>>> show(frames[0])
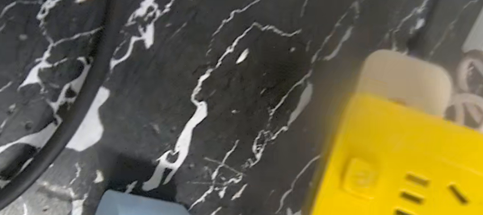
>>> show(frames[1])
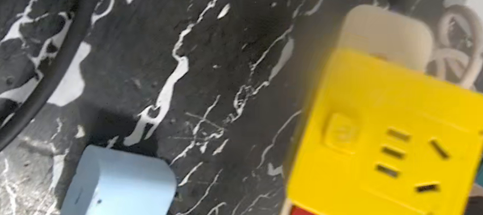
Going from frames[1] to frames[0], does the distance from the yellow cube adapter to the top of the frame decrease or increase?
increase
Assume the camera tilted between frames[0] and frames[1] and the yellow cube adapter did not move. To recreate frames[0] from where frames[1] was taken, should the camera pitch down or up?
up
